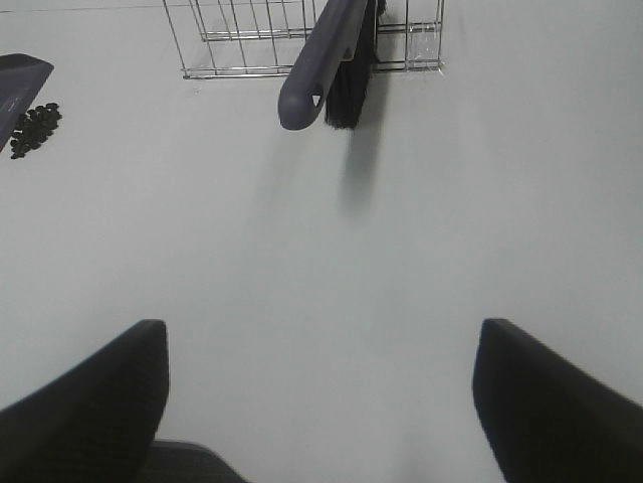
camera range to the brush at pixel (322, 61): 35.4cm.
